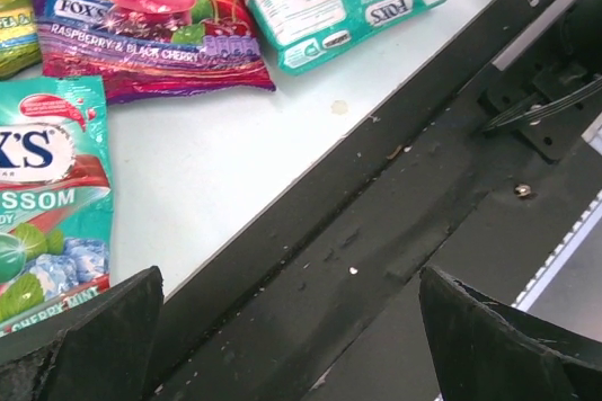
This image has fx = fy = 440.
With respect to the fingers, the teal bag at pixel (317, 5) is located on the right.
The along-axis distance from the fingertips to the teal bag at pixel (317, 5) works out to 0.203 m.
